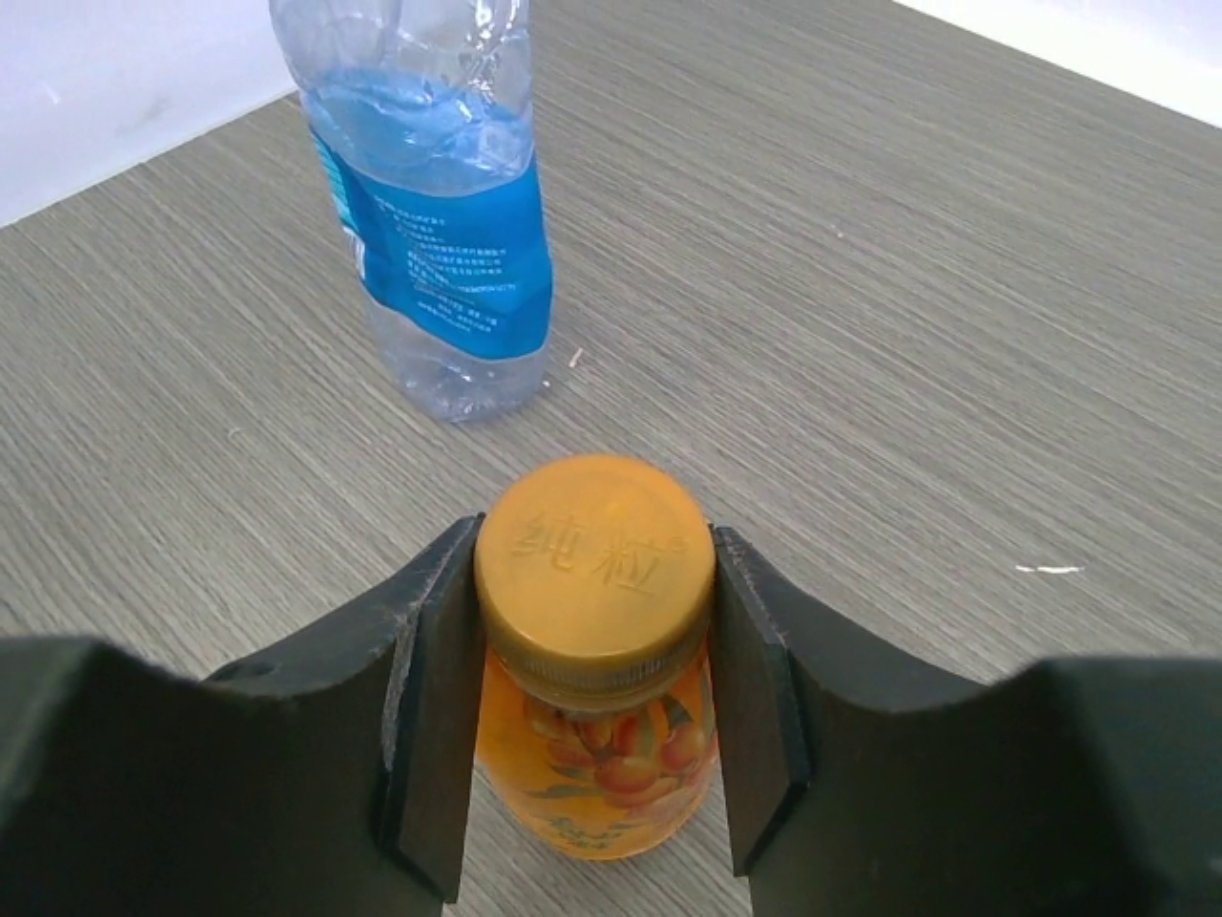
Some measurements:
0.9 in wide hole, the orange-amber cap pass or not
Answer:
no
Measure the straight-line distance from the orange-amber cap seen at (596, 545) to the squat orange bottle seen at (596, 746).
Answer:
It comes to 1.5 in.
